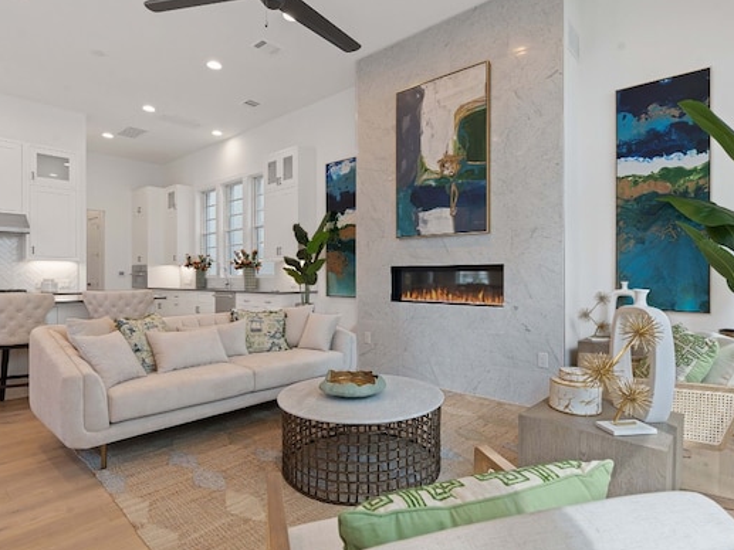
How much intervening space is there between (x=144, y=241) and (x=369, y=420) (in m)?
7.53

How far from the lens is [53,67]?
496 cm

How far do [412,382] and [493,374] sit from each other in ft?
4.55

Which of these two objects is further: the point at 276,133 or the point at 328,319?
the point at 276,133

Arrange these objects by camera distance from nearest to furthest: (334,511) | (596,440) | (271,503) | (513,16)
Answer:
(271,503)
(596,440)
(334,511)
(513,16)

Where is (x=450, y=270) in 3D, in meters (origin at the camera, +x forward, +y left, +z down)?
(4.22, -0.83, -0.05)

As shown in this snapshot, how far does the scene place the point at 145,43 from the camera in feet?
14.7

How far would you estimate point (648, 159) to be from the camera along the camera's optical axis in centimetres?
334

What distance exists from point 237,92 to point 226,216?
7.72 ft

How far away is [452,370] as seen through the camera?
13.5 feet

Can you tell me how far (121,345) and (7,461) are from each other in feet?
2.98

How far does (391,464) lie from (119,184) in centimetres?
816

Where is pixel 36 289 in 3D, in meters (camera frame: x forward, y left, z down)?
(6.05, 4.51, 0.21)

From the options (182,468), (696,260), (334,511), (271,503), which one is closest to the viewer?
(271,503)

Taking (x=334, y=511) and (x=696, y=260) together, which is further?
(x=696, y=260)

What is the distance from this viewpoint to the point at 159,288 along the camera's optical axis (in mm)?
8085

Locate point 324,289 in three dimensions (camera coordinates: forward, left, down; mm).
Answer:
(5720, 556, 203)

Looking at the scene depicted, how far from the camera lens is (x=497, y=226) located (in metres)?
3.80

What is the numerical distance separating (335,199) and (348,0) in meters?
2.30

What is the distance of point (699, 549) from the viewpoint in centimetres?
54

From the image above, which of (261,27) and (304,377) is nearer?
(304,377)

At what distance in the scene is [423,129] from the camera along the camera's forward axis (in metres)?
4.31

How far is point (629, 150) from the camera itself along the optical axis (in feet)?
11.3
